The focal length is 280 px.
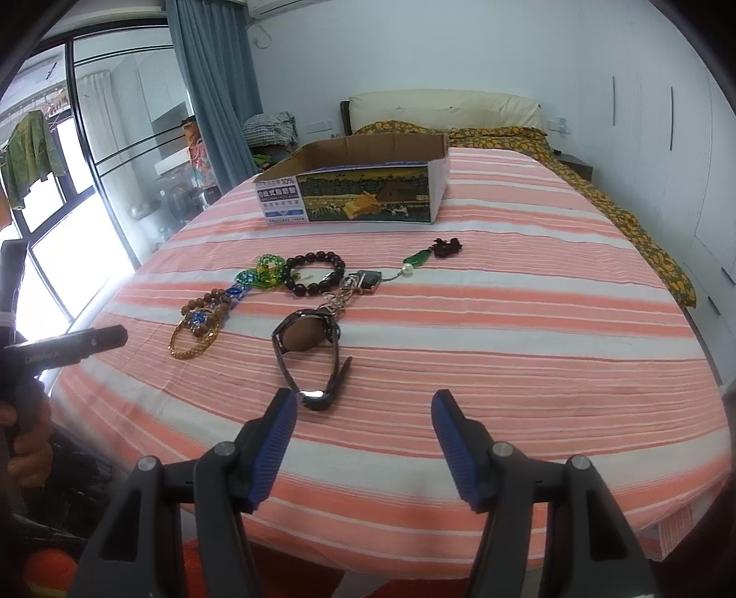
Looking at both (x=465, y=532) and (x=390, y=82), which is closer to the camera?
(x=465, y=532)

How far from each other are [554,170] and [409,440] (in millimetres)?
2044

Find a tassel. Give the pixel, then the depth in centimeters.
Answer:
[427,253], 29.6 centimeters

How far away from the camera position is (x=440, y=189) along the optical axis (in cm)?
34.4

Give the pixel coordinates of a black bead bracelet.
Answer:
(315, 272)

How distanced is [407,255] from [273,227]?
247 millimetres

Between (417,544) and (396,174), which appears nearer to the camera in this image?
(417,544)

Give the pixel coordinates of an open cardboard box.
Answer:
(354, 183)

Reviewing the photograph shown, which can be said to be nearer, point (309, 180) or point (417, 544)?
point (417, 544)

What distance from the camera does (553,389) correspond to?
0.530 ft

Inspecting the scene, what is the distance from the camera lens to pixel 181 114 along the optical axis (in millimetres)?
1730

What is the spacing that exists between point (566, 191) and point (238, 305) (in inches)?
23.21

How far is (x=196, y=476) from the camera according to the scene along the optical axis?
0.060 m

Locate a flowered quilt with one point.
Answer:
(620,207)

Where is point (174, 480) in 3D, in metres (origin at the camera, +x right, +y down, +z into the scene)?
(-0.057, 0.049, 0.060)

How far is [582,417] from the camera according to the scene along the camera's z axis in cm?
14.0

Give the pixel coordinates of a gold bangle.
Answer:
(194, 339)

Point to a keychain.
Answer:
(363, 282)

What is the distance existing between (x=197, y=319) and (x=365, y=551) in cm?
26.1

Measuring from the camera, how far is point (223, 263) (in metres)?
0.371

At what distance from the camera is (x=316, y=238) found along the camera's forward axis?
375mm

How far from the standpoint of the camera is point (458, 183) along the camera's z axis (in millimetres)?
459

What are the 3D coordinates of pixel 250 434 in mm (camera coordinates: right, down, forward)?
(-37, 39, 83)
